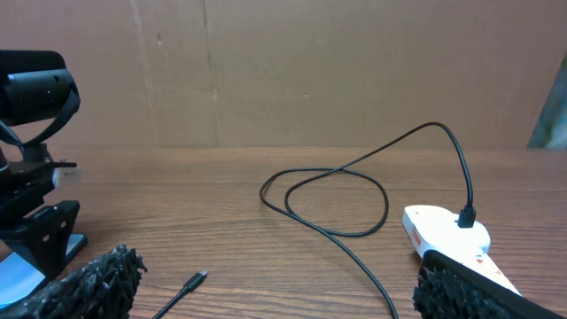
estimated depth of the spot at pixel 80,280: 6.9 cm
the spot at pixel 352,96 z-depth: 58.8 cm
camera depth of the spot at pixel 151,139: 65.6 cm
